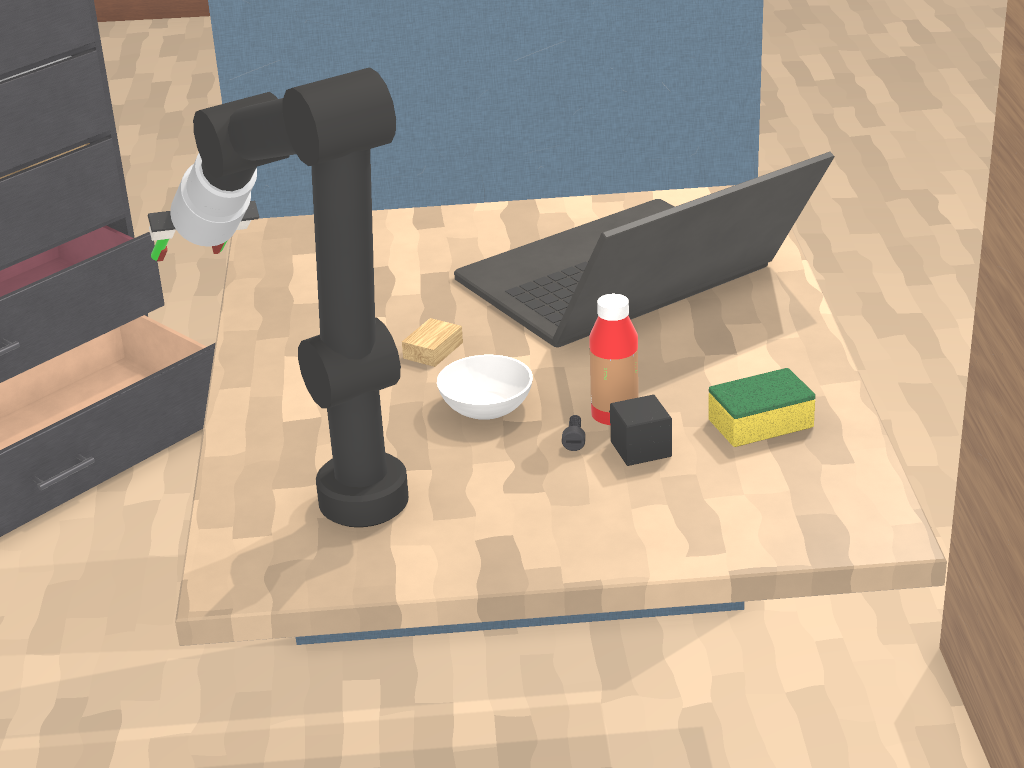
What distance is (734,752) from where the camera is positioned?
97.07 inches

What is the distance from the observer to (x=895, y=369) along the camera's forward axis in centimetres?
331.5

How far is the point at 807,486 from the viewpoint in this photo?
5.396ft

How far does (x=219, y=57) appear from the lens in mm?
2215

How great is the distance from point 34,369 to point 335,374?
6.270 ft

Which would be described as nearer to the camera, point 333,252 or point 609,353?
point 333,252

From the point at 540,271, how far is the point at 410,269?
0.511 feet

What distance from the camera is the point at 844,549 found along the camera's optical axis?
1560 mm

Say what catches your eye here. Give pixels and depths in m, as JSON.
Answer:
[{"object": "bottle", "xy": [612, 356], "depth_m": 1.707}, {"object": "bolt", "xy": [574, 435], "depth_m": 1.701}]

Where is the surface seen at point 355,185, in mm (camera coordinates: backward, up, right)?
(-1438, 161, -127)

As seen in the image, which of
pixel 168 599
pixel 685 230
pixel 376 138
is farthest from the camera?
pixel 168 599

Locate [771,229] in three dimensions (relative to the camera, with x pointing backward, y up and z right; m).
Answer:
(-1.935, 0.168, 0.283)

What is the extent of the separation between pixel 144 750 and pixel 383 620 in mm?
1116

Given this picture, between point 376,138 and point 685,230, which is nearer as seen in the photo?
point 376,138

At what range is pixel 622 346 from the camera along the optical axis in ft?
5.586

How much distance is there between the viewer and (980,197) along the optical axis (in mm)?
3919

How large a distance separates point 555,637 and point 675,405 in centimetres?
99.4

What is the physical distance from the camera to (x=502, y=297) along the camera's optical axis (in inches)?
77.06
